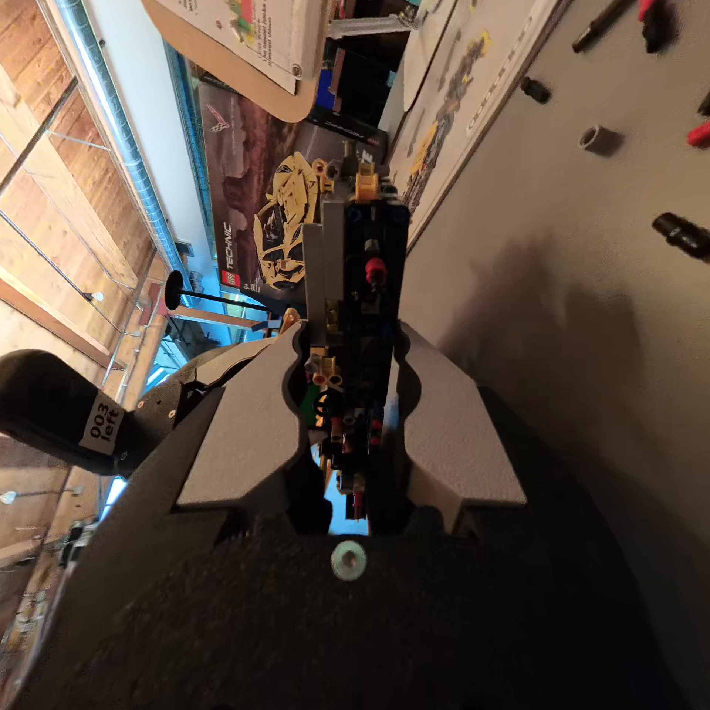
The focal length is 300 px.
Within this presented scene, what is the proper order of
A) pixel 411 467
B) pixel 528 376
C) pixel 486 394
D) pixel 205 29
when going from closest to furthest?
pixel 411 467
pixel 486 394
pixel 528 376
pixel 205 29

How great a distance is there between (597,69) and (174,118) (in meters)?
5.061

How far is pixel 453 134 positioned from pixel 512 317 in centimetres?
17.7

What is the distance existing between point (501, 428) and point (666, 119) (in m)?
0.110

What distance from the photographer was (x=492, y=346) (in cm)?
15.0

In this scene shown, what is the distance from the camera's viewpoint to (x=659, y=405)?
82 mm

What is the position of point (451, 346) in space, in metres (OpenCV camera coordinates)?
(0.060, -0.005, 0.186)

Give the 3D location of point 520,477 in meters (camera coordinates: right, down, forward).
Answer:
(0.037, 0.027, 0.067)

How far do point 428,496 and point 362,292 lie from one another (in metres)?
0.081

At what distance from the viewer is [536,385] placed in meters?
0.121

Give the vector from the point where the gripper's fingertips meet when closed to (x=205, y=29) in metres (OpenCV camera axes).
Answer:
(-0.172, -0.361, 0.192)

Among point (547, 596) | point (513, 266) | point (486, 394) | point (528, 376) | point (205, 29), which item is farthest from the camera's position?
point (205, 29)

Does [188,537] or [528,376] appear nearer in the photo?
[188,537]

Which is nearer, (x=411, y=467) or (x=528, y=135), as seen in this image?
(x=411, y=467)

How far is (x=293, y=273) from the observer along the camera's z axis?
2.117 feet

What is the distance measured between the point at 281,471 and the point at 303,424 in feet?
0.048

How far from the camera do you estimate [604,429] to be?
0.306 ft

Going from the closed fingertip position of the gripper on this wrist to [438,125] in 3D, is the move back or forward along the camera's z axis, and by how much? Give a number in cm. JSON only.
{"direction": "forward", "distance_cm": 11.2}

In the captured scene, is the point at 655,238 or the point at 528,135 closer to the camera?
the point at 655,238

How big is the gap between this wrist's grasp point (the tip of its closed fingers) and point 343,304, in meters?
0.027

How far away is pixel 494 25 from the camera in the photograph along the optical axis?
0.654 ft

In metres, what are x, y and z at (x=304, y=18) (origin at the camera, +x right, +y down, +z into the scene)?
(-0.047, -0.315, 0.279)

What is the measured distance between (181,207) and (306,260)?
19.739ft

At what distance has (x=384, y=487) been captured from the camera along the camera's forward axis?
18.0 centimetres

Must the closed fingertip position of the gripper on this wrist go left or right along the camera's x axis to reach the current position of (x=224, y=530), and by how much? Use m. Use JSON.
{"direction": "left", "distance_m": 0.025}

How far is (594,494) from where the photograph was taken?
9.3 cm

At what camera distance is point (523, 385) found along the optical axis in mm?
127
